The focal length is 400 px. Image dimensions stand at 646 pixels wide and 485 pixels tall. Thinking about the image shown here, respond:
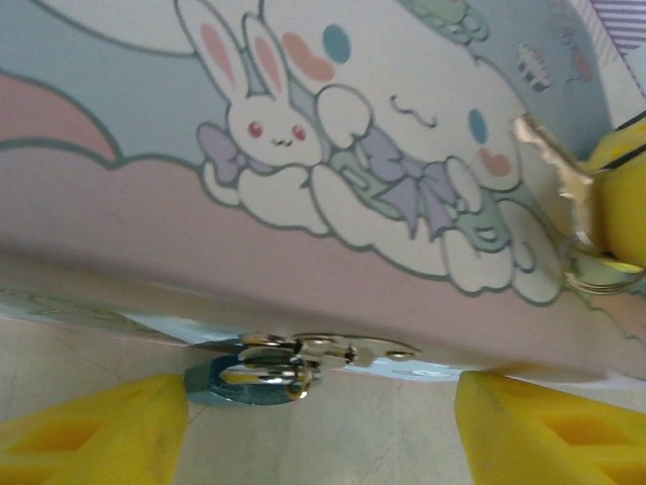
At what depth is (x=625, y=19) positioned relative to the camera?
0.474 m

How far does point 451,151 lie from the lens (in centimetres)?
7.3

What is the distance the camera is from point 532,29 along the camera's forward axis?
11.1 centimetres

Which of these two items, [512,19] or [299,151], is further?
[512,19]

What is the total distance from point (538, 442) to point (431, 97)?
0.202 ft

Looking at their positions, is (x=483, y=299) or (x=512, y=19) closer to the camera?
(x=483, y=299)

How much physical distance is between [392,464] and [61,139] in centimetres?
13.5

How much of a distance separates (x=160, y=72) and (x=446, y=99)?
0.054m

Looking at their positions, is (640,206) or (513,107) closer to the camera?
(640,206)

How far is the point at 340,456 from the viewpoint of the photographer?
12.3cm

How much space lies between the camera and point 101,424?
68 mm

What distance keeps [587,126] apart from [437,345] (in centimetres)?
9.1

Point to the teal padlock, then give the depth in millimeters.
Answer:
[237, 382], 81 millimeters

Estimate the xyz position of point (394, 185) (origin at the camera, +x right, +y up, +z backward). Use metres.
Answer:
(0.012, 0.009, -0.062)

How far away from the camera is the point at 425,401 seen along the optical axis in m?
0.147

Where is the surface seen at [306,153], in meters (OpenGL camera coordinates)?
(-0.001, 0.012, -0.055)

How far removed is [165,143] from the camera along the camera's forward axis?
44 millimetres

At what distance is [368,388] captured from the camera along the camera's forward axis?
136 millimetres
